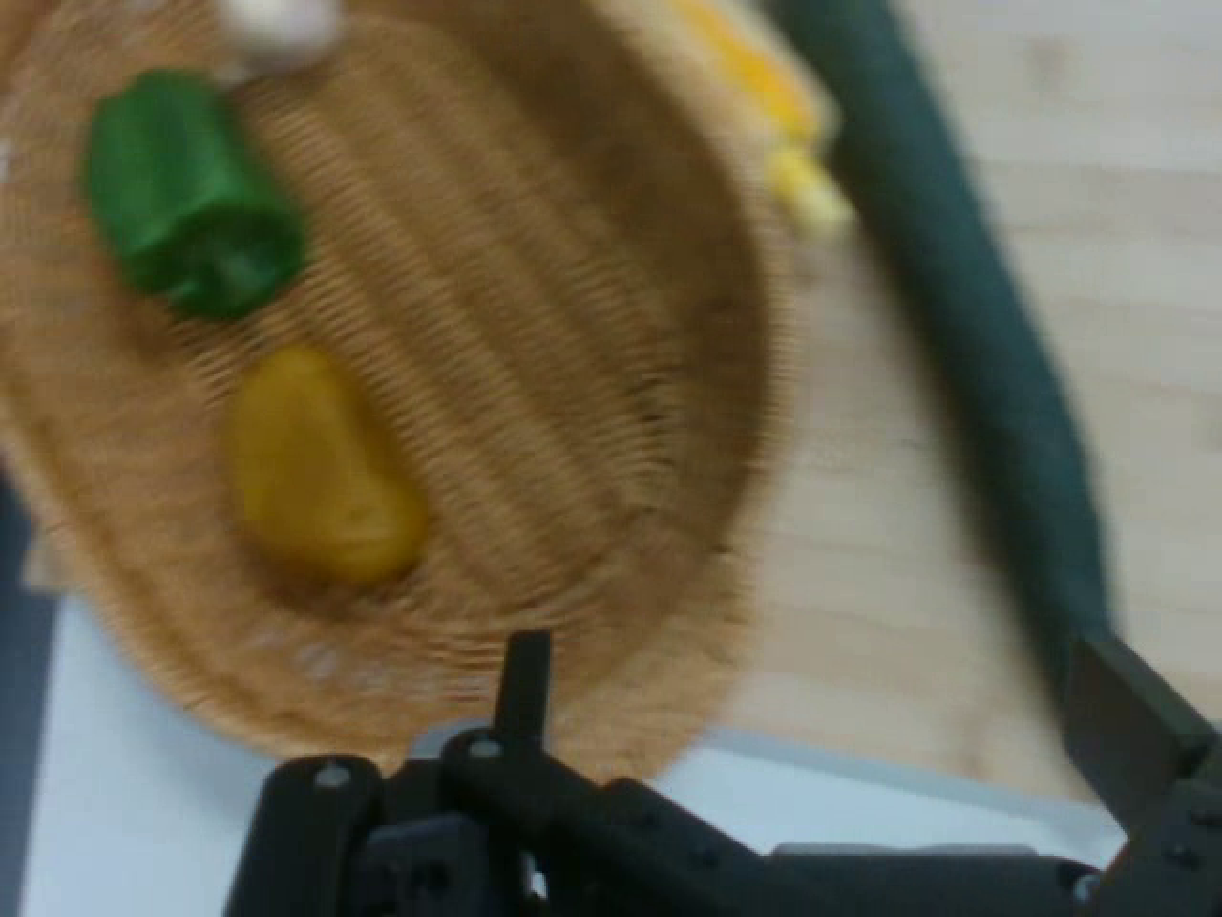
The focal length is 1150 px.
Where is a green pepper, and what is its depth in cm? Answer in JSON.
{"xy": [197, 220], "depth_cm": 40.8}
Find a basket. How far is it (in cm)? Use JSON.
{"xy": [548, 272], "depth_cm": 42.4}
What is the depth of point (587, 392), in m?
0.415
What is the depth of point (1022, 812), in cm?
37.5
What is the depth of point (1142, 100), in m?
0.404
